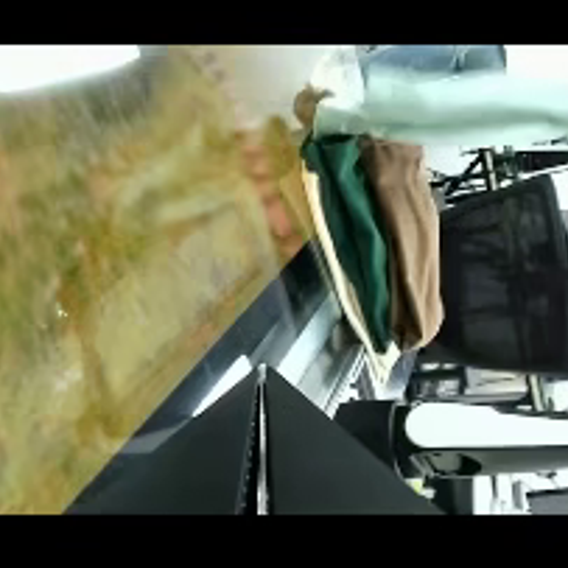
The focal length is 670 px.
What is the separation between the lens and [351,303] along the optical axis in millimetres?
912

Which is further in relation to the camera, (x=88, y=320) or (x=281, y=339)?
(x=281, y=339)

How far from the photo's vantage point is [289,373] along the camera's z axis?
0.74 meters

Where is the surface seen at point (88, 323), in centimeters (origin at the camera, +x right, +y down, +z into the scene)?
(-14.4, 2.9, 49.0)

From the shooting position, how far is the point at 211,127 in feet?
2.27

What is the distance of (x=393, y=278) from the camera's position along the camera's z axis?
90.4cm

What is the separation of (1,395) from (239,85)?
0.47 meters

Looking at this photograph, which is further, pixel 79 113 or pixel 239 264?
pixel 239 264

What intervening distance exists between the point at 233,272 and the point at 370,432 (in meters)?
0.24

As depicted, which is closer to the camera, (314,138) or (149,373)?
(149,373)

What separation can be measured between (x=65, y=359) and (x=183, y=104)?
11.65 inches

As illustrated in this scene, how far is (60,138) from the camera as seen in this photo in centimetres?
48.8

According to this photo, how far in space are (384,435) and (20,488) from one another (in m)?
0.43

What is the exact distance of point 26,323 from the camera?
43.8 centimetres

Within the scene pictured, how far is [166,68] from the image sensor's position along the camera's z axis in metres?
0.63

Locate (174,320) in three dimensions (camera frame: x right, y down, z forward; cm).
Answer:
(-9.6, 3.2, 58.9)

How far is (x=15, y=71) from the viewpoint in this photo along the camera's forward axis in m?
0.46

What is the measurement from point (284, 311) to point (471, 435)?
24.5 centimetres

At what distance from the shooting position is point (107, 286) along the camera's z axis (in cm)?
51.6

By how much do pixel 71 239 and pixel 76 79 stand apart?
128mm

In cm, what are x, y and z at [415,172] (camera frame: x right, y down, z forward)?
(17.8, -15.2, 91.9)
